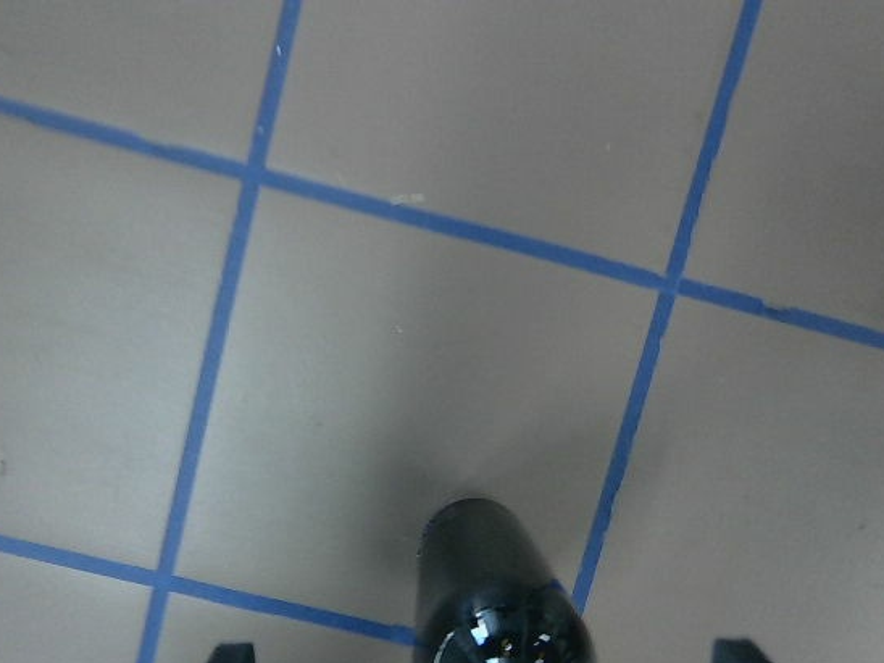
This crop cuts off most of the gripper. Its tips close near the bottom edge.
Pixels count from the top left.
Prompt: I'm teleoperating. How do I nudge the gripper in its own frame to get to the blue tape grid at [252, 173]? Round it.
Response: Left by 11 cm, then up by 15 cm, then forward by 29 cm.

